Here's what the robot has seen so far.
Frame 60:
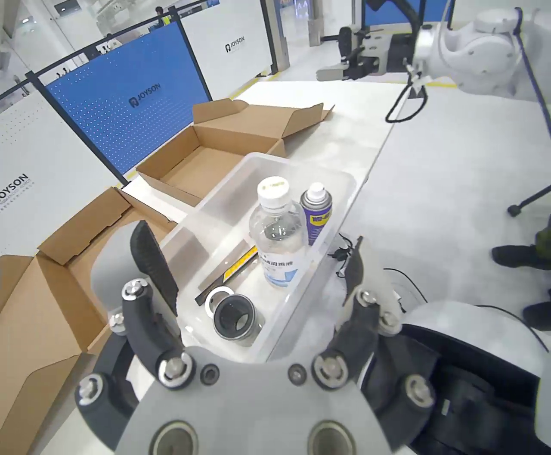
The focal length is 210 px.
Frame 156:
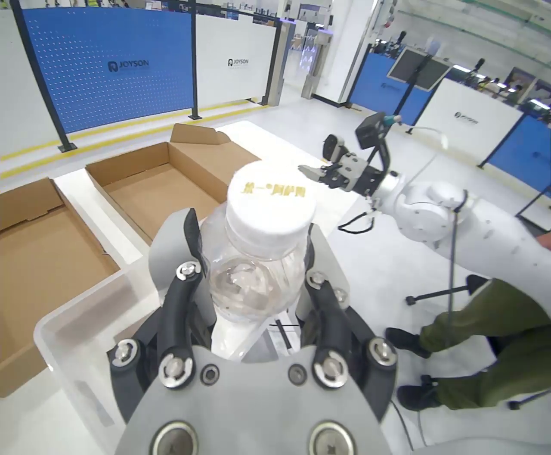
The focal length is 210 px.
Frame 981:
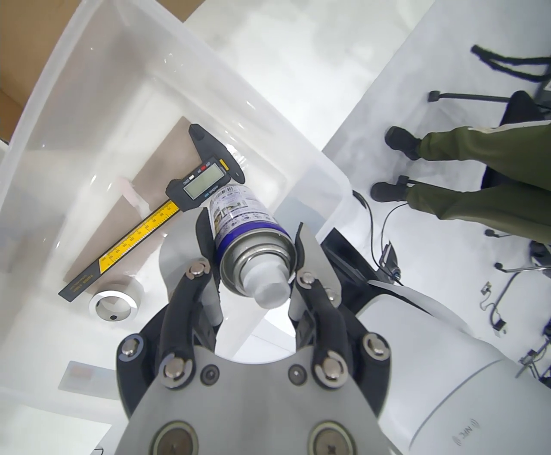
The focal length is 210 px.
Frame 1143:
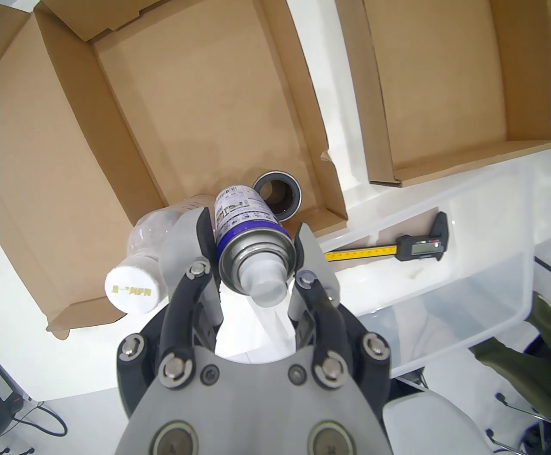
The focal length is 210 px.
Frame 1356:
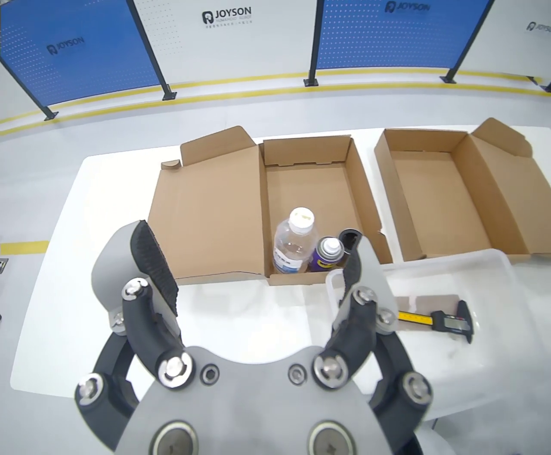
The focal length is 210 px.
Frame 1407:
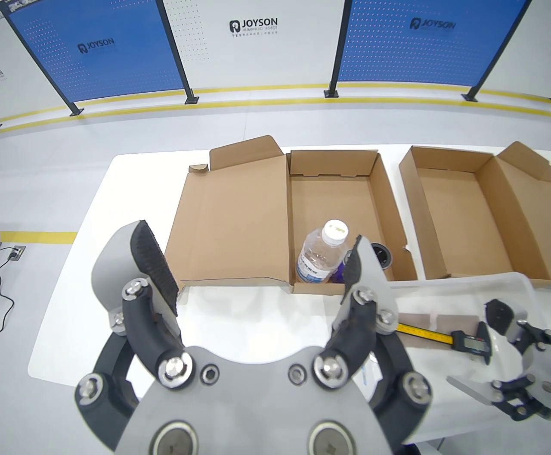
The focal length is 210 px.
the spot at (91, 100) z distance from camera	227.9 cm
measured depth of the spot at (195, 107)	214.9 cm
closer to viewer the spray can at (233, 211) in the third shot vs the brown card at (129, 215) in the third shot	the spray can
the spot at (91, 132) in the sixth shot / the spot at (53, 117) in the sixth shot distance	88.3 cm
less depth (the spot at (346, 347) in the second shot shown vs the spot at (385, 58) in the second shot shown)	the spot at (346, 347) in the second shot shown
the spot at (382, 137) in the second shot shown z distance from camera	31.1 cm
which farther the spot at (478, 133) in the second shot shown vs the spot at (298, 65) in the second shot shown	the spot at (298, 65) in the second shot shown
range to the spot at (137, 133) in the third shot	18.8 cm
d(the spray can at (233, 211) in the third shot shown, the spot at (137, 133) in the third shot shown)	14.0 cm
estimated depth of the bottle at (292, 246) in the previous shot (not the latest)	28.8 cm
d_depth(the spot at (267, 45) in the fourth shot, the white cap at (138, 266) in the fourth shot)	11.6 cm
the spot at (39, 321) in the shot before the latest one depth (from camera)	39.6 cm
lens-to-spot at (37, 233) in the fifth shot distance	144.1 cm
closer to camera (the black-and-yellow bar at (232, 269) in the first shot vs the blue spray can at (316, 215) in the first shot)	the blue spray can
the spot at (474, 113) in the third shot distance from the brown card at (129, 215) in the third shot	190.0 cm
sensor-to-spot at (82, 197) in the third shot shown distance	19.2 cm
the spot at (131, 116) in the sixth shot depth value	215.9 cm
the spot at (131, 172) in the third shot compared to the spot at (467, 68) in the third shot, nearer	the spot at (131, 172) in the third shot
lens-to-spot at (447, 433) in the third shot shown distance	23.2 cm
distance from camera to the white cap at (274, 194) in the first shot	17.8 cm
